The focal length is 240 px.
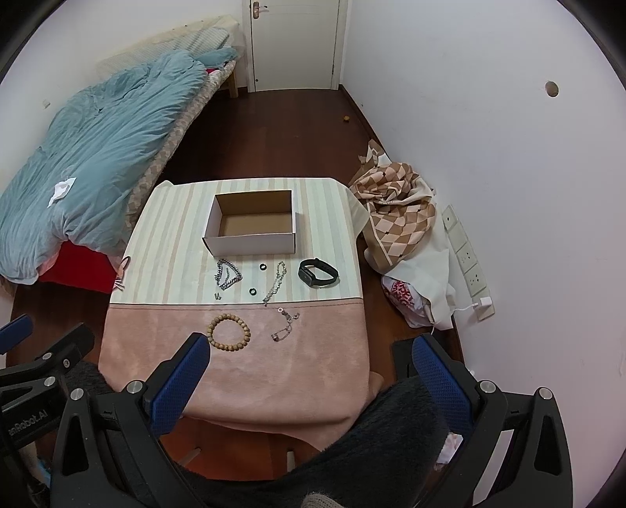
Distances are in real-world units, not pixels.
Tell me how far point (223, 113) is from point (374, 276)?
1.861 m

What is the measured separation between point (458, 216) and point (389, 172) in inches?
12.69

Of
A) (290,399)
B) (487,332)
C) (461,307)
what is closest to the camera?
(290,399)

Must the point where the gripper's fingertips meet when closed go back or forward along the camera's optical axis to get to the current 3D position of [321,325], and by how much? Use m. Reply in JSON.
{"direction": "forward", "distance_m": 0.303}

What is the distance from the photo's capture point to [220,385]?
1.198 ft

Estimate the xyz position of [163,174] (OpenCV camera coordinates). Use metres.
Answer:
(-0.955, -0.594, 1.272)

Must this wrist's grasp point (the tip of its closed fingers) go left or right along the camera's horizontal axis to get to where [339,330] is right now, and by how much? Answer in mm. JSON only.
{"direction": "right", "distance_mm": 50}

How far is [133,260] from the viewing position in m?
0.477

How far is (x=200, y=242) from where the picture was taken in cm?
50.8

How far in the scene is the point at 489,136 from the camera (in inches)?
19.99

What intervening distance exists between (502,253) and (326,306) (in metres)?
0.562

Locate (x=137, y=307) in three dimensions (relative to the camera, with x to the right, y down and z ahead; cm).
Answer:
(-37.8, 9.0, 42.1)

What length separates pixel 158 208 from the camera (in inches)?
21.93

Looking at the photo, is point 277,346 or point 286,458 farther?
point 286,458

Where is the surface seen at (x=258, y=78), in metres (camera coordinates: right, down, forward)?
(-0.527, -1.879, 1.832)

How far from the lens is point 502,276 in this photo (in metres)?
0.556

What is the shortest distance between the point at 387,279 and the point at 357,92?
1697 mm

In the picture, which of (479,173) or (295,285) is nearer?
(295,285)

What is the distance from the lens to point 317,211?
0.566m

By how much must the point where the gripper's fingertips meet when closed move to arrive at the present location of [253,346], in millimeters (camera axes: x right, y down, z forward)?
(-104, 107, 277)

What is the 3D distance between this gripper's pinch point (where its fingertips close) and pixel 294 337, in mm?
305

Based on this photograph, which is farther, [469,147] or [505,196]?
[469,147]

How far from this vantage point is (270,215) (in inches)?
21.67

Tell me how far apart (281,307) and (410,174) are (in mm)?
861

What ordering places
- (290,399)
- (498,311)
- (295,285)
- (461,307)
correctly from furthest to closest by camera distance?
(461,307) → (498,311) → (295,285) → (290,399)

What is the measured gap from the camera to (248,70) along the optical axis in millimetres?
1725

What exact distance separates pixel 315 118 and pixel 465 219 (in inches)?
57.75
